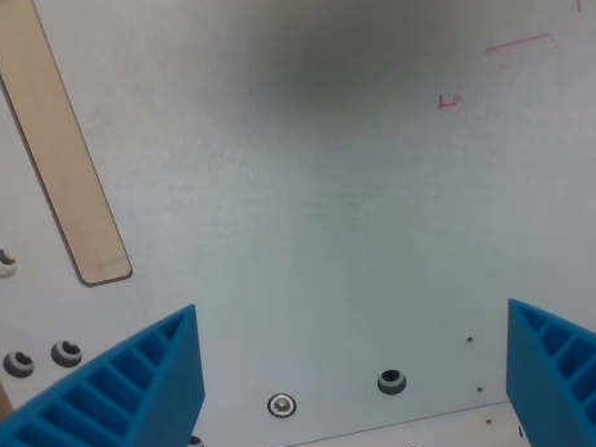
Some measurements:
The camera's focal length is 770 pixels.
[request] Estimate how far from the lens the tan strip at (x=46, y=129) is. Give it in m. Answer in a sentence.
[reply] The tan strip at (x=46, y=129) sits about 0.488 metres away.
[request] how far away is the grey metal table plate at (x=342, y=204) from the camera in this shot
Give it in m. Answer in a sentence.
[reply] It's roughly 0.499 metres from the lens.
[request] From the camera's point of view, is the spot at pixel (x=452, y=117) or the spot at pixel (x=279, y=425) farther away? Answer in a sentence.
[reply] The spot at pixel (x=279, y=425) lies farther out.
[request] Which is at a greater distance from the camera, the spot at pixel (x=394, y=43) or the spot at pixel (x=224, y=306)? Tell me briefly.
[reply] the spot at pixel (x=224, y=306)
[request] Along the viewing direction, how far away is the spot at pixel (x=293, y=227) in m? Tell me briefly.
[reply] 0.507 metres or so.
